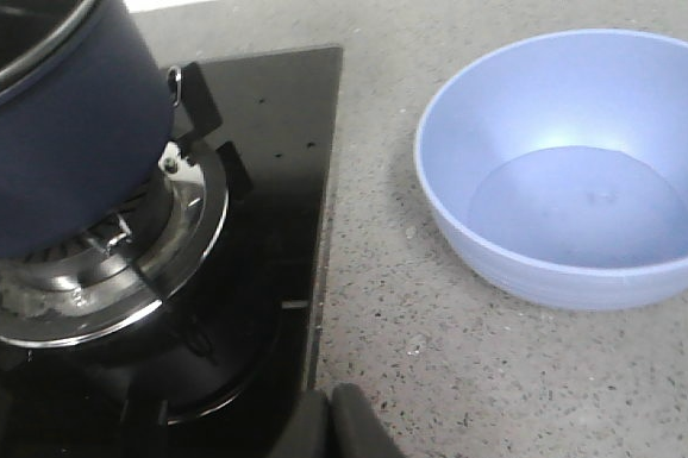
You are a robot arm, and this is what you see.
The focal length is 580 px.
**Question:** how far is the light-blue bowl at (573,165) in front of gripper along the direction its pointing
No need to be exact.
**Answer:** 22 cm.

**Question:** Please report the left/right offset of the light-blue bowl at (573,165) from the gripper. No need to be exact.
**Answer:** Right 13 cm.

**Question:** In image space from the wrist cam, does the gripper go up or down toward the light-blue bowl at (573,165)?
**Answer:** Up.

